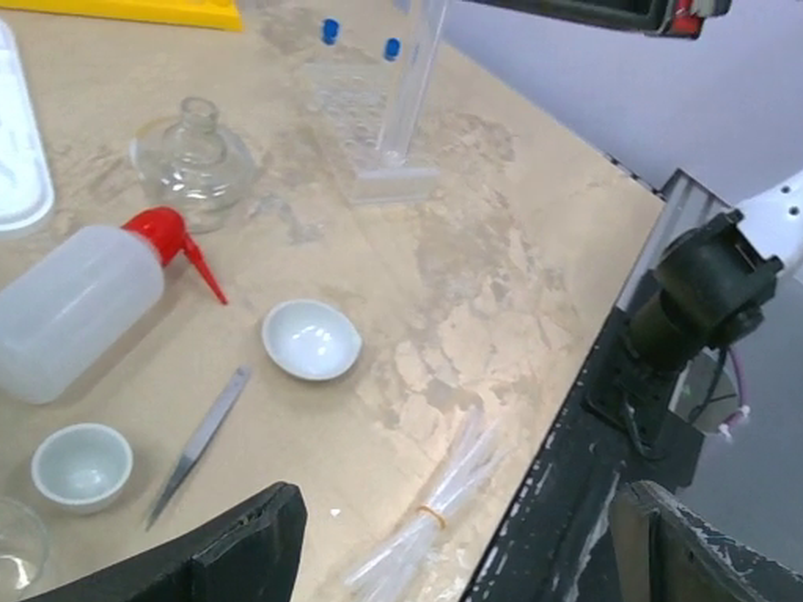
- the squeeze bottle sideways correction: Left by 237 mm
- the tiny white bowl near [310, 337] distance from lens: 468 mm
- sideways move to the tiny white bowl near [310, 337]: Left by 126 mm
- the squeeze bottle axial distance ahead of gripper: 192 mm
